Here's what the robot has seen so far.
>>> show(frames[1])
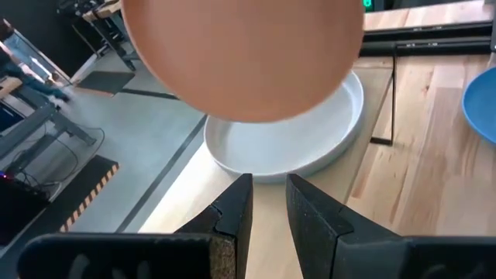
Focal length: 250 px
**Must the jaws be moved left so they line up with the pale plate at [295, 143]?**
No

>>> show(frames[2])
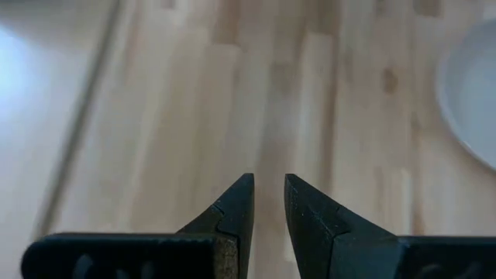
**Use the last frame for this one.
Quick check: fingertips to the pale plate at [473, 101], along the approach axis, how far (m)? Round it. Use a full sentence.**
In the gripper's forward direction, the gap from the tips to the pale plate at [473, 101] measures 0.21 m.

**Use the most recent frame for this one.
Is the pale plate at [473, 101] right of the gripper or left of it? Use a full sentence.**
Aligning the TCP with the pale plate at [473, 101] requires a shift to the right.

